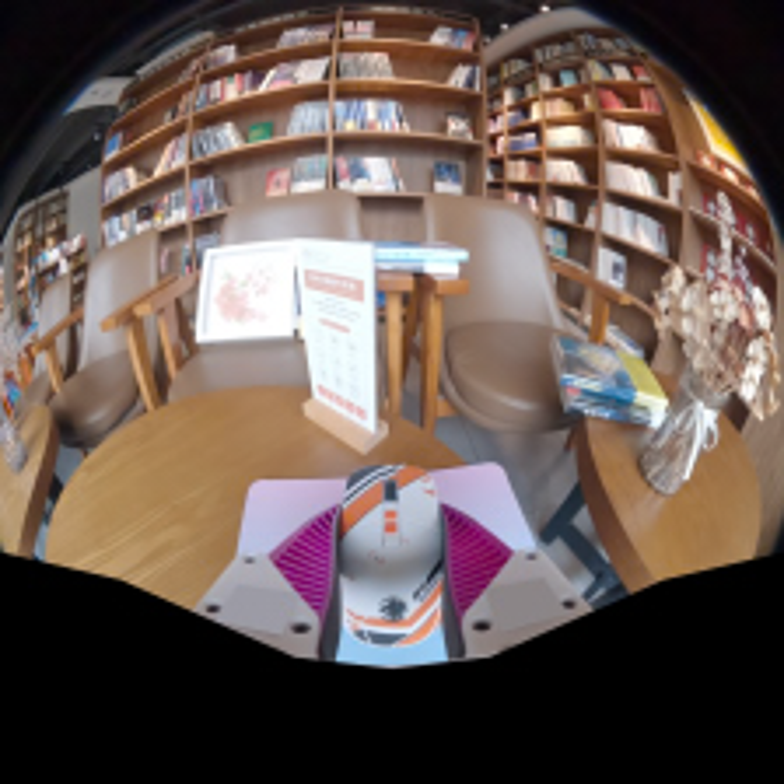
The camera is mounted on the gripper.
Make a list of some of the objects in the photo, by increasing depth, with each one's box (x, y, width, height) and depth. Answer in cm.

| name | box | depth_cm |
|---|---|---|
| white menu sign | [298, 242, 80, 192] | 25.5 |
| book | [553, 336, 115, 74] | 38.7 |
| book | [374, 242, 95, 24] | 56.0 |
| brown leather chair | [136, 192, 224, 210] | 63.7 |
| brown leather chair | [424, 196, 202, 234] | 65.2 |
| white picture frame | [196, 242, 102, 101] | 74.5 |
| book | [290, 154, 36, 38] | 128.3 |
| book | [266, 168, 24, 28] | 142.6 |
| book | [434, 161, 32, 35] | 144.8 |
| book | [598, 248, 28, 42] | 162.1 |
| book | [542, 224, 25, 35] | 230.7 |

